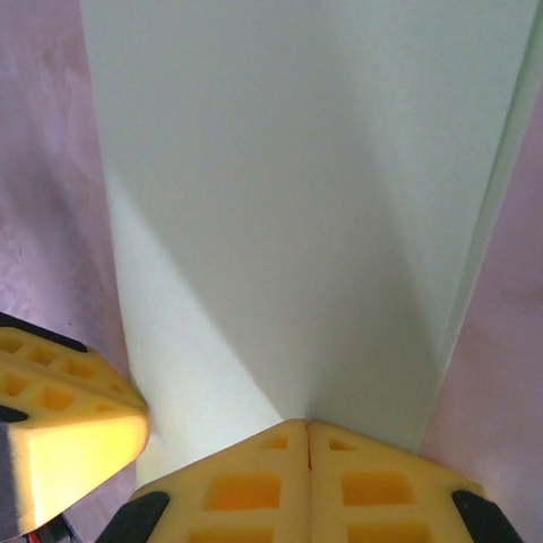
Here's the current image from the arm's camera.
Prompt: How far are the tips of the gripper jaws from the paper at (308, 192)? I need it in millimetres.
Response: 53 mm.

